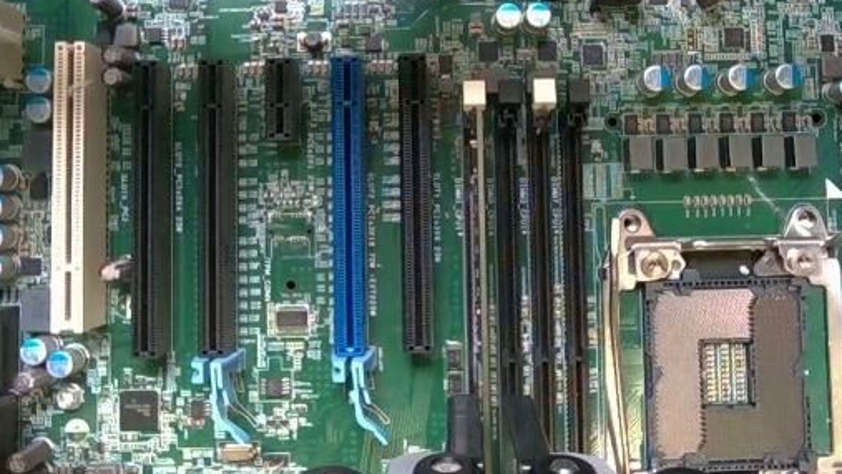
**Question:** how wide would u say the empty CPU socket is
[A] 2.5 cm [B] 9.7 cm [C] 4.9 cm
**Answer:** C

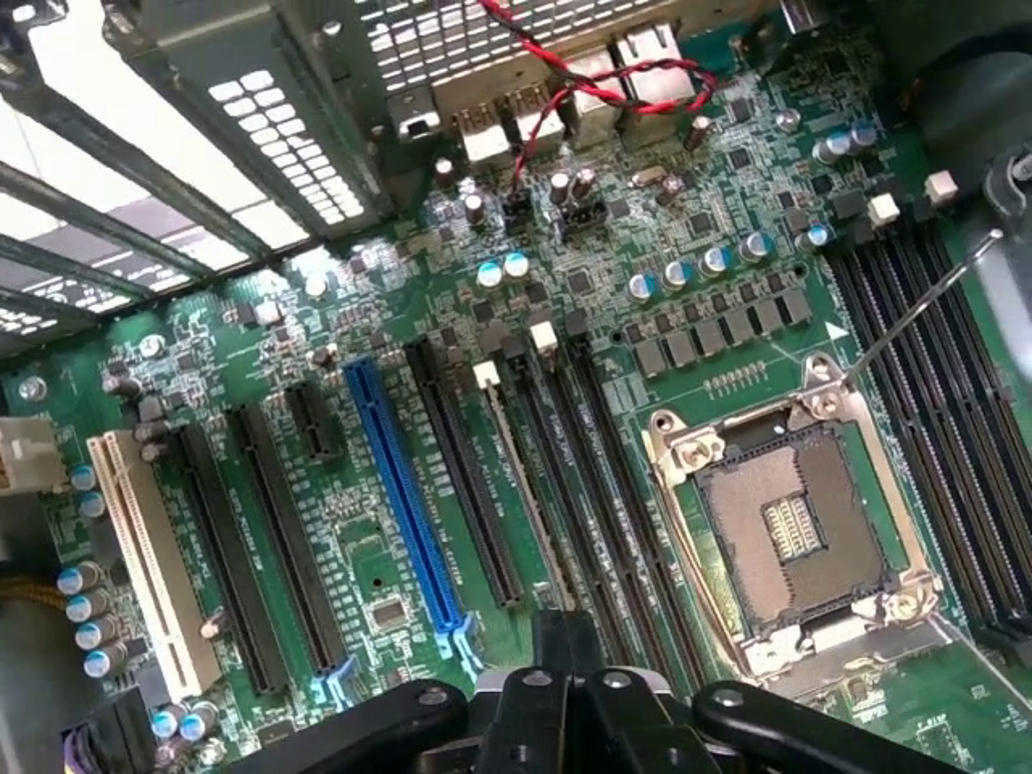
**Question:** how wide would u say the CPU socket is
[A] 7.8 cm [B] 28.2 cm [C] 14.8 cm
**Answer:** A

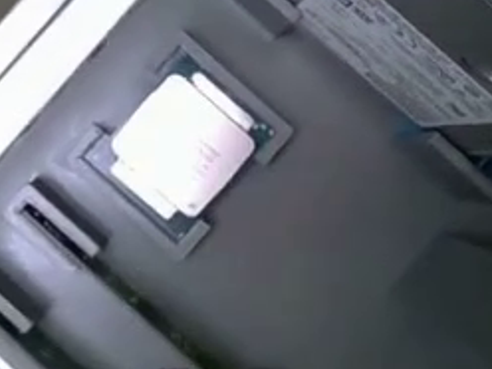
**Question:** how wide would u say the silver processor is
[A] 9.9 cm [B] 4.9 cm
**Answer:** B

